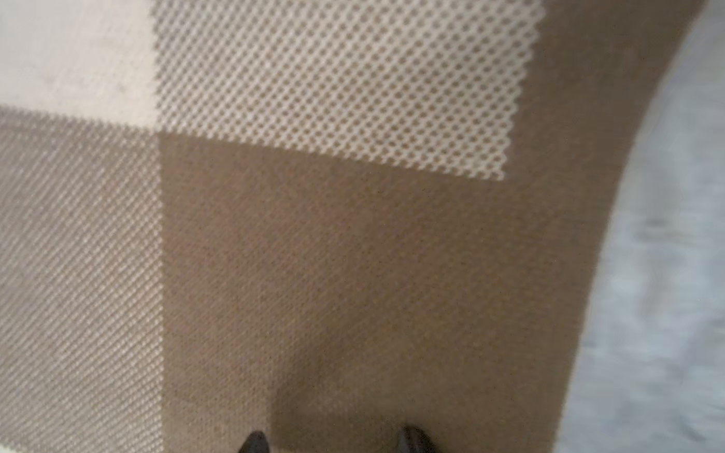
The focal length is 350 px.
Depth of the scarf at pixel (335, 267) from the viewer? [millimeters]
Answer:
Maybe 86 millimeters.
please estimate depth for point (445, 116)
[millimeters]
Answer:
Roughly 76 millimeters.
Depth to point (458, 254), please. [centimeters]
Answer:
Around 8.2 centimeters.
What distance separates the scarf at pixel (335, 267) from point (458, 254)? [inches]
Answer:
Somewhere around 1.2 inches.
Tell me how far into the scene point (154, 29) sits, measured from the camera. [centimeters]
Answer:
About 7.7 centimeters from the camera.
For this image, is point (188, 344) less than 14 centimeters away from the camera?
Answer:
Yes
